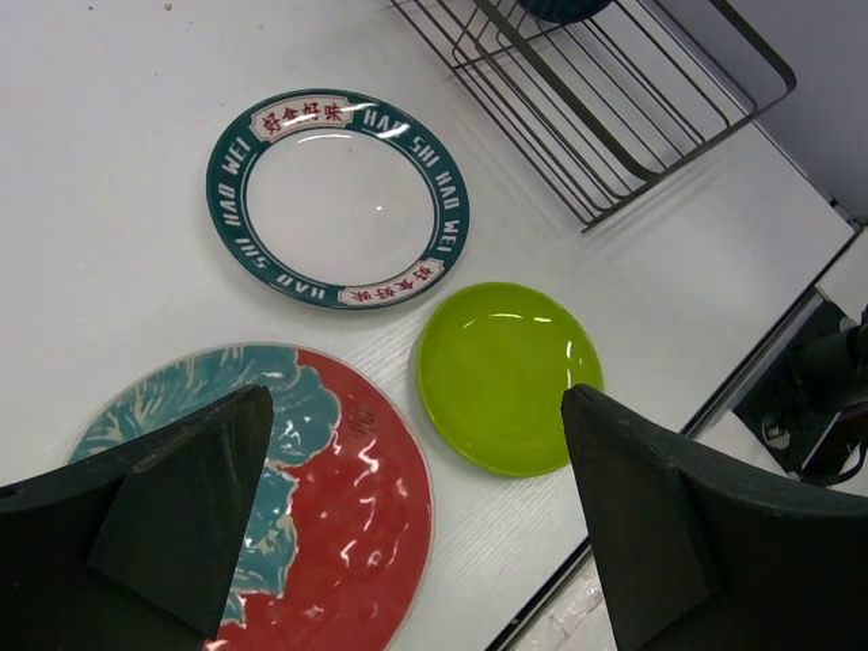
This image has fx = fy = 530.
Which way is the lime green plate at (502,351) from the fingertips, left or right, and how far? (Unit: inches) 2.2 inches right to line up with the lime green plate at (502,351).
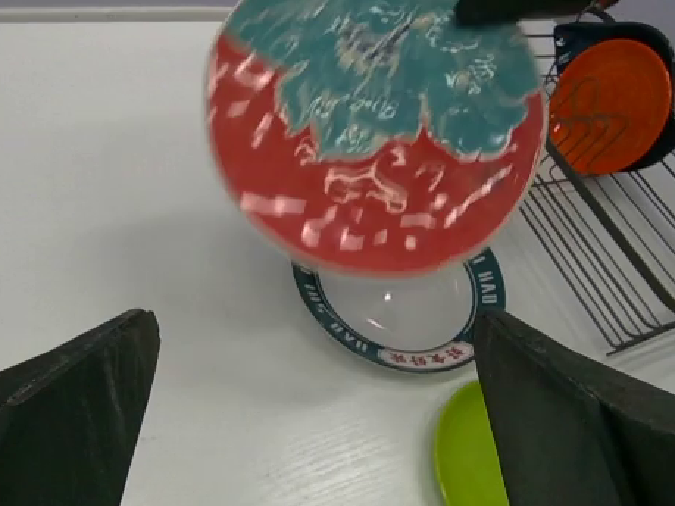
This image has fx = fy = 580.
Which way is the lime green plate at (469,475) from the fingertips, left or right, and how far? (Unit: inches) 4.1 inches right to line up with the lime green plate at (469,475).
